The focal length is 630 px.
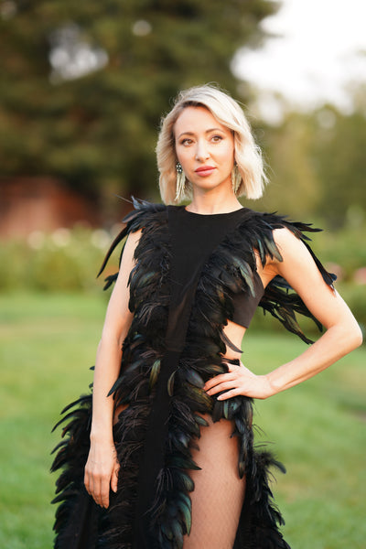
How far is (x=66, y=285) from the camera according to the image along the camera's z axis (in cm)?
1645

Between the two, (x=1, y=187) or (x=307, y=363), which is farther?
(x=1, y=187)

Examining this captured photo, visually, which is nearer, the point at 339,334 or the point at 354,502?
the point at 339,334

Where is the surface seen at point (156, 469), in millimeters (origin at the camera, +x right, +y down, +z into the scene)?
(-89, 664, 2127)

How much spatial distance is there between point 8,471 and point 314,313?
3185 mm

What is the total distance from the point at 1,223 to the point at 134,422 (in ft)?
80.6

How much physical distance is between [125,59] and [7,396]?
22177mm

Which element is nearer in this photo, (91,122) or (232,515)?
(232,515)

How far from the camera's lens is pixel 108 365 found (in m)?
2.25

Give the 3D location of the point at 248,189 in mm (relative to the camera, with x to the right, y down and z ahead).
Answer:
(249, -322, 2385)

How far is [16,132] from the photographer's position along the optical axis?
982 inches

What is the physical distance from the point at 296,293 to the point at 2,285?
14.0 m

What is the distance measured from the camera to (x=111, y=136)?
25.4 m

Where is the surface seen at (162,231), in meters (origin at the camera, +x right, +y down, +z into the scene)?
(-0.08, -0.16, 2.32)

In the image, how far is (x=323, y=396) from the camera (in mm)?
7219

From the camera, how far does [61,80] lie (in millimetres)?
26141

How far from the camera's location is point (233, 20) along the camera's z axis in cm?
2627

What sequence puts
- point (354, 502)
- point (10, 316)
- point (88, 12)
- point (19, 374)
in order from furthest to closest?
point (88, 12) → point (10, 316) → point (19, 374) → point (354, 502)

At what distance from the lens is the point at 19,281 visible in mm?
16000

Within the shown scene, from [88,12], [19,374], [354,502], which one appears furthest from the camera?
[88,12]

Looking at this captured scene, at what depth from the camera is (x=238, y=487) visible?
213 cm

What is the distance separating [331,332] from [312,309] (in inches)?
4.3

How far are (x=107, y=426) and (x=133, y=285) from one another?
50 centimetres
